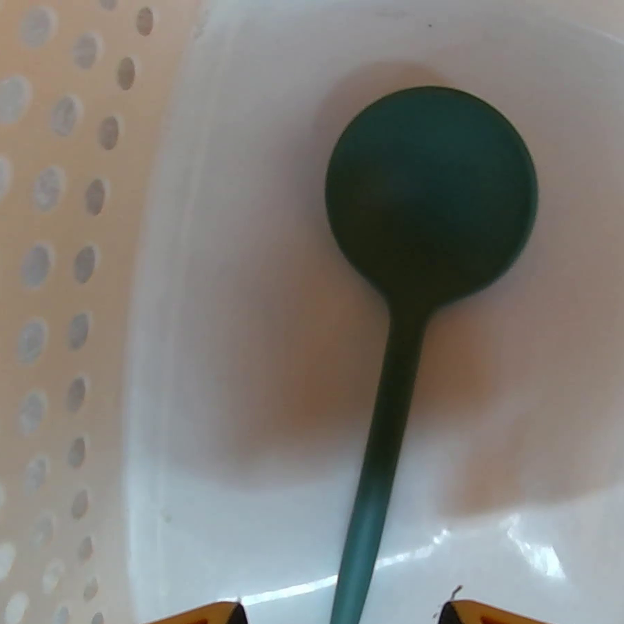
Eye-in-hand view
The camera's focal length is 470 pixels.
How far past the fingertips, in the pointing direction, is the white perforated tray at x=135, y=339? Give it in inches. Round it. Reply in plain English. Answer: Along where the gripper points, the separation between its tips and the white perforated tray at x=135, y=339 is 2 inches.
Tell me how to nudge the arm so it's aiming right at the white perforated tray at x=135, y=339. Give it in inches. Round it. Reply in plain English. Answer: To point right at the white perforated tray at x=135, y=339, I need to shift 2 inches to the left and 2 inches up.
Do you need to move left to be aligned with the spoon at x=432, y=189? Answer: nope
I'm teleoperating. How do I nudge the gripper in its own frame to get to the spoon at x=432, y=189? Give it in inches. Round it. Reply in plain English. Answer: In gripper coordinates, the offset from the fingertips to the spoon at x=432, y=189 is 1 inch to the right, 3 inches up and 1 inch forward.
